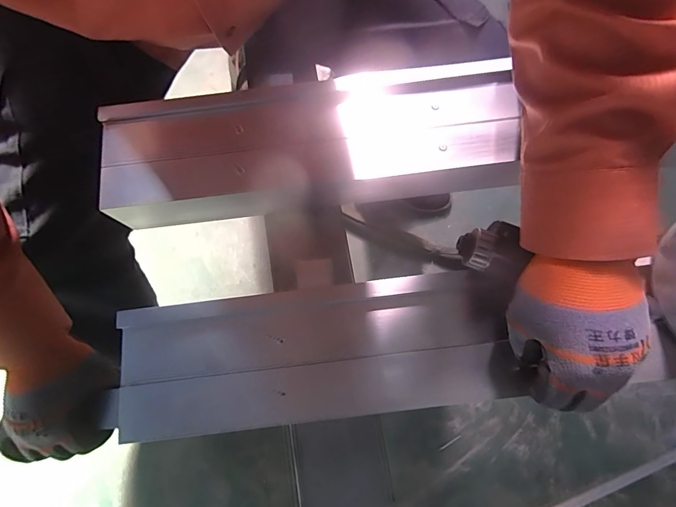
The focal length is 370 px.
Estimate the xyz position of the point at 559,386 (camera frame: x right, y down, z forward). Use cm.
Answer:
(15.4, 9.3, 25.7)

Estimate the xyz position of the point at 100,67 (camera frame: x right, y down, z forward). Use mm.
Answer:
(-278, -217, 431)

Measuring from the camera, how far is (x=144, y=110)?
430mm

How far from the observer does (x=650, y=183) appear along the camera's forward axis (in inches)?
9.19

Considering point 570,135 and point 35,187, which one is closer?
point 570,135

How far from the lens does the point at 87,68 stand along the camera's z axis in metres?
0.424

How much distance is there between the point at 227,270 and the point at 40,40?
628mm

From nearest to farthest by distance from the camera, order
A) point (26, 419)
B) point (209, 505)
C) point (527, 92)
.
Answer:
1. point (527, 92)
2. point (26, 419)
3. point (209, 505)

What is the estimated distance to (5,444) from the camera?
1.245 feet

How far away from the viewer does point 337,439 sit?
15.75 inches

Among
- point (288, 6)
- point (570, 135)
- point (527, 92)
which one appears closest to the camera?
point (570, 135)

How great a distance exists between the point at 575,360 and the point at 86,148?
0.522 meters

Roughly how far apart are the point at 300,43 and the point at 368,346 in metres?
0.385

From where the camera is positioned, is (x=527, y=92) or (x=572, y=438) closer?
(x=527, y=92)

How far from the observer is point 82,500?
0.827 meters

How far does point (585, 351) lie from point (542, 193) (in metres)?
0.113

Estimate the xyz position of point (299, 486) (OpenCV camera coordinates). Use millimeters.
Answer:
(-40, 242, 382)

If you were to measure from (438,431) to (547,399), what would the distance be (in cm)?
65.2

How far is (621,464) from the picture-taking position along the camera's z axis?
0.818 meters

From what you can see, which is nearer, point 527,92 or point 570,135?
point 570,135

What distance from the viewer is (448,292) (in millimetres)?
358

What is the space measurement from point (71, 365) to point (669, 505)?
120.0cm

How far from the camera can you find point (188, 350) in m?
0.357
